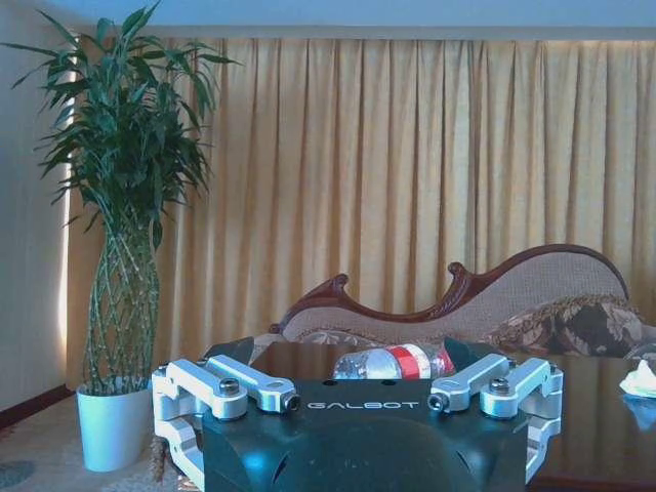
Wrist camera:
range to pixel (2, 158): 207.1 centimeters.
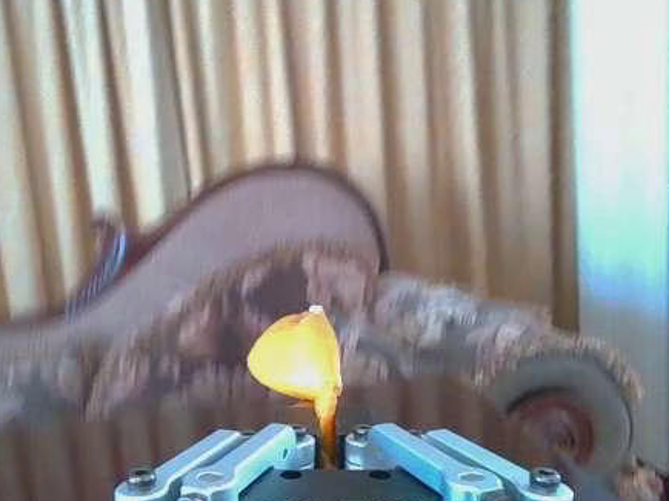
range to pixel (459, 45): 232.3 centimeters.
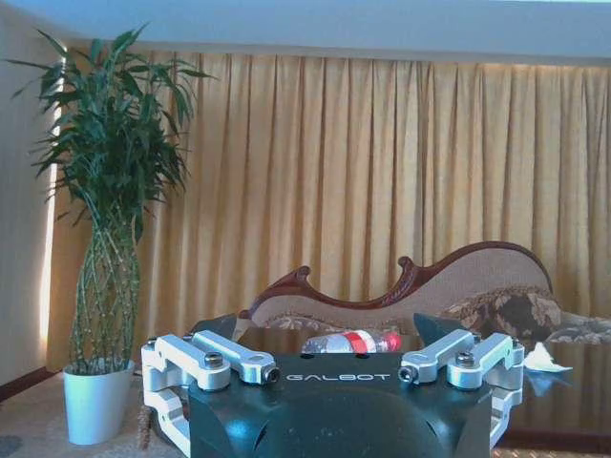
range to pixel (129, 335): 198.4 centimeters.
